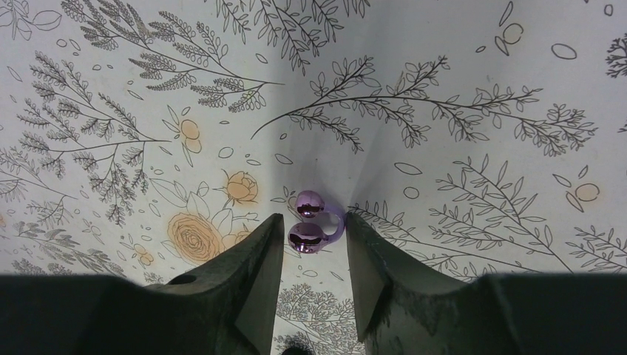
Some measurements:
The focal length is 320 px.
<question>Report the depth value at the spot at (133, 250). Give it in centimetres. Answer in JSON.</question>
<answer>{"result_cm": 21.8}</answer>
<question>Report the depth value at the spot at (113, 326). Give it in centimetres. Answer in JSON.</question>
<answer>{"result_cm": 3.2}</answer>
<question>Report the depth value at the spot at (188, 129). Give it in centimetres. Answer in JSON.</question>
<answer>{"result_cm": 15.9}</answer>
